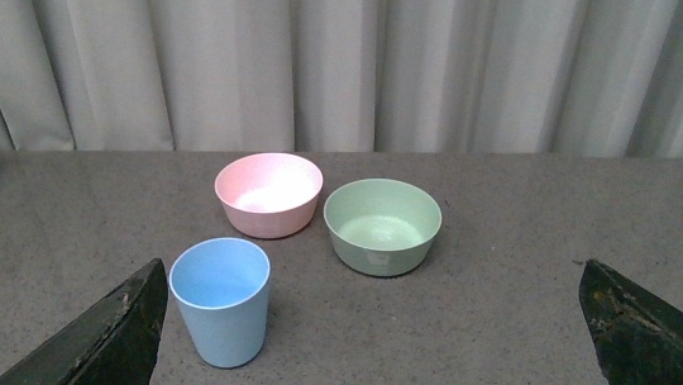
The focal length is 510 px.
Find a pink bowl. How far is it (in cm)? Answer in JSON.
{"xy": [268, 191], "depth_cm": 61.8}
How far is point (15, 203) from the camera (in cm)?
60.7
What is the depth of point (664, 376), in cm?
7.8
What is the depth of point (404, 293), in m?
0.480
